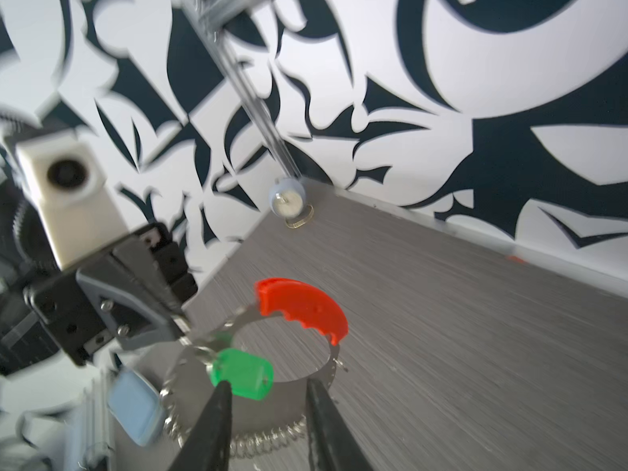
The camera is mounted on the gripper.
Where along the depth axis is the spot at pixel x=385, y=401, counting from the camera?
14.6 inches
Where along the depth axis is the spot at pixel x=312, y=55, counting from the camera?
17.6 inches
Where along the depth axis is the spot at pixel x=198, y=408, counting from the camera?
5.4 inches
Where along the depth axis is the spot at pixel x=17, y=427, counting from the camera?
21.5 inches
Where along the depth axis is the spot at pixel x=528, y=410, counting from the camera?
12.7 inches
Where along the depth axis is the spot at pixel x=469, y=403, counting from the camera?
13.5 inches
